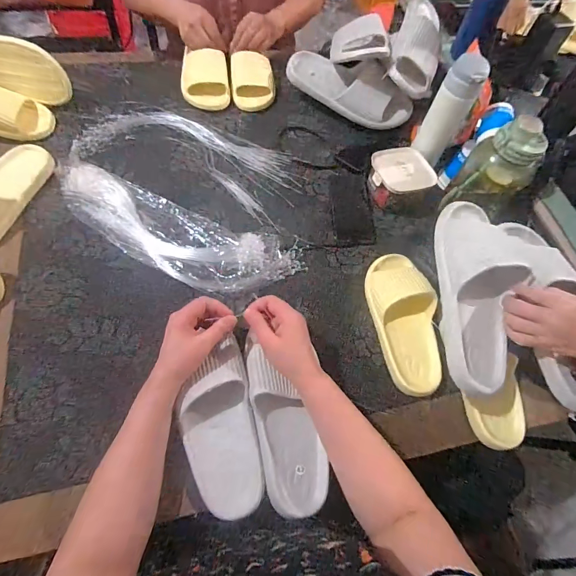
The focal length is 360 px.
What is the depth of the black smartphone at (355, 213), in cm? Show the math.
Edges: (346, 172), (356, 244)
Real span across the view ≈ 14.4 cm
Span in the image = √((356 - 346)² + (244 - 172)²) = 73 px
Distance = focal length × real span / span in the image = 360 × 14.4 / 73 = 71.0 cm
